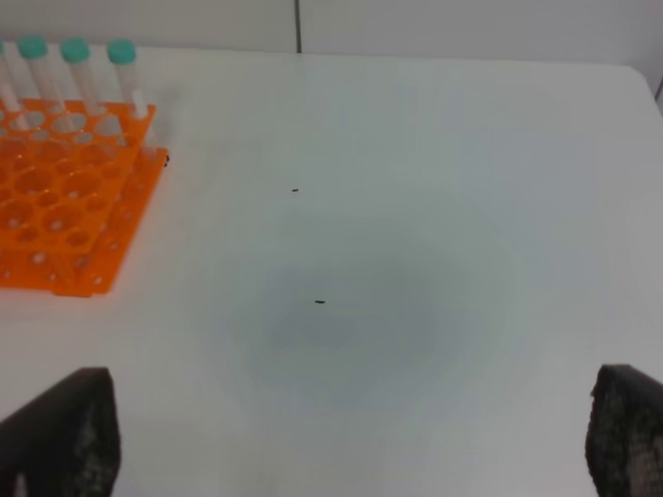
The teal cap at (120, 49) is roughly 2.0 centimetres across.
